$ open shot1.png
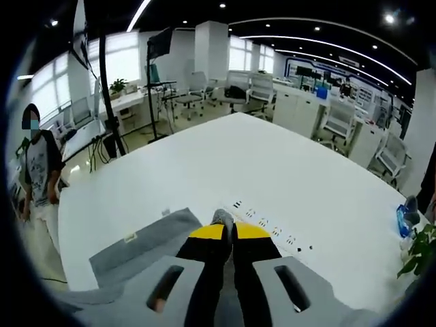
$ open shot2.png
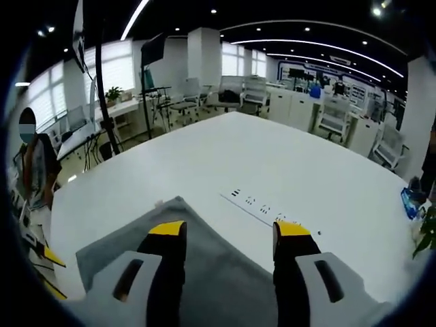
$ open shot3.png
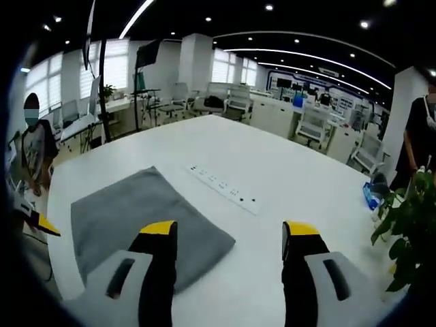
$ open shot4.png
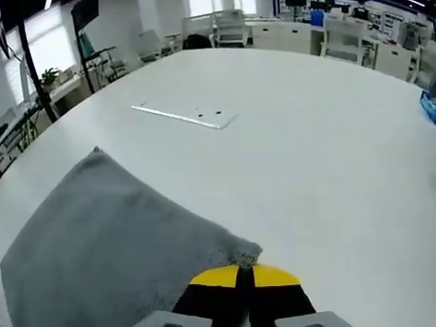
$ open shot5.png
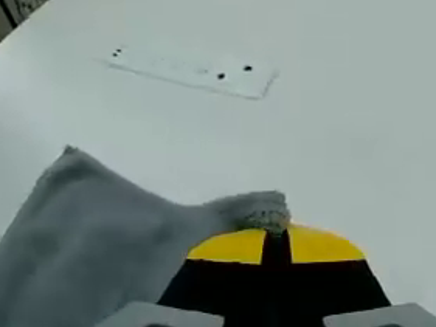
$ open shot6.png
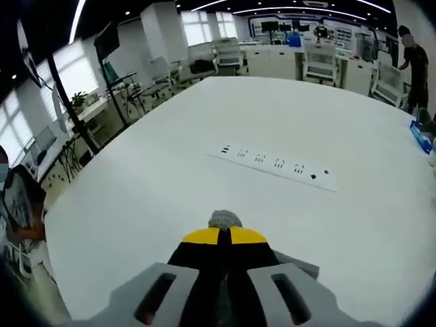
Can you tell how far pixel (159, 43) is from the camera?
I'd say 9.5 feet.
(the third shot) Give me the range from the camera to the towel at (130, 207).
It's 1.0 feet away.
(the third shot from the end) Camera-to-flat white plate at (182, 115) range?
It's roughly 1.3 feet from the lens.
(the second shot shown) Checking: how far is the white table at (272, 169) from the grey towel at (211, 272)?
approx 1.1 feet
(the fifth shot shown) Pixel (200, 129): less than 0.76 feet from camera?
Nope.
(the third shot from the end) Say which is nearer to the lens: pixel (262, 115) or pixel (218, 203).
Looks like pixel (218, 203).
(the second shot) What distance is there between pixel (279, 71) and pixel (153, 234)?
Around 24.8 feet.
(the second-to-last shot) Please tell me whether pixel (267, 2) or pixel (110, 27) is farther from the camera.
Probably pixel (110, 27).
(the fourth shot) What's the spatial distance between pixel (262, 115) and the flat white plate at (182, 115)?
Close to 0.5 feet.
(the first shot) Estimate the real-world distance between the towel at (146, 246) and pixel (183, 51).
That's roughly 16.4 feet.
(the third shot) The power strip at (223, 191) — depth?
1.3 feet or so.
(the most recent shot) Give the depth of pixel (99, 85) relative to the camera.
9.1 feet, roughly.
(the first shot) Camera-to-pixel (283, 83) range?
It's about 13.5 feet away.
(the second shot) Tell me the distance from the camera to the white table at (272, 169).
I'd say 1.4 feet.
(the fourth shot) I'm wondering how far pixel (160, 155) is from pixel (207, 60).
Close to 1.9 feet.
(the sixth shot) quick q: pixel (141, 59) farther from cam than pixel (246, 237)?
Yep.
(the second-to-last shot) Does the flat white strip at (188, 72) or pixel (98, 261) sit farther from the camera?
I think the flat white strip at (188, 72).
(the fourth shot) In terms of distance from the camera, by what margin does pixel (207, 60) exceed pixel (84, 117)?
Around 0.6 feet, I think.
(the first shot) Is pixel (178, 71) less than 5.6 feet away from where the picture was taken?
Nope.
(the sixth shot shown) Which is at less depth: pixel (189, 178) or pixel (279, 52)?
Pixel (189, 178) sits closer.
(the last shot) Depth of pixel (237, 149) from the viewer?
I'd estimate 1.2 feet.
